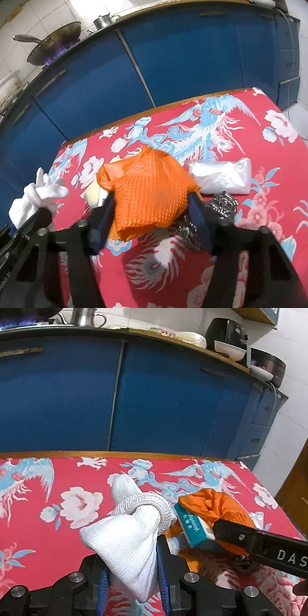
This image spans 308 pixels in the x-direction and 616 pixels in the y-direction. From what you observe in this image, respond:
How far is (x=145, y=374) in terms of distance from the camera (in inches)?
21.14

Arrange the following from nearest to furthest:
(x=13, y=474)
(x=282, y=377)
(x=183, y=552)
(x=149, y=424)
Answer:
(x=183, y=552), (x=13, y=474), (x=149, y=424), (x=282, y=377)

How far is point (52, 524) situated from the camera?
8.01 inches

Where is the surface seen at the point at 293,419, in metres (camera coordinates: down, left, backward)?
(-0.342, -1.008, -1.131)

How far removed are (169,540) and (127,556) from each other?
0.380 feet

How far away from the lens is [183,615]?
59mm

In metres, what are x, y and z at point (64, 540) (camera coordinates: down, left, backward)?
(0.085, 0.100, -0.190)

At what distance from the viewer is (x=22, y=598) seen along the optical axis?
5.0 cm

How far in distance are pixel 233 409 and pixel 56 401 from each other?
2.532 feet

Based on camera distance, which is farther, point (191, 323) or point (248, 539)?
point (191, 323)

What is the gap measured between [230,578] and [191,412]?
2.067ft

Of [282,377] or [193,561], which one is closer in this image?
[193,561]

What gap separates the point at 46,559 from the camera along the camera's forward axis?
0.163 metres

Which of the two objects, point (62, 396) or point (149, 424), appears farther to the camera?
point (149, 424)

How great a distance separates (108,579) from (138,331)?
1.864 feet

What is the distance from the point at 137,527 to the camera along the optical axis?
91 millimetres

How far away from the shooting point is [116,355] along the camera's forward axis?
45.8 centimetres

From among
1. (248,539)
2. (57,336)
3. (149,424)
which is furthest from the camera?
(149,424)

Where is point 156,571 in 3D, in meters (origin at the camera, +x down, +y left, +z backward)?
(0.057, -0.002, -0.092)

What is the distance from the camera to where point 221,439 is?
3.130ft

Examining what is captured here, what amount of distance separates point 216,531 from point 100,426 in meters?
0.470

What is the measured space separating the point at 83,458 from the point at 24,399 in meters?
0.238

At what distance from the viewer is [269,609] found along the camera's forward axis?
49mm
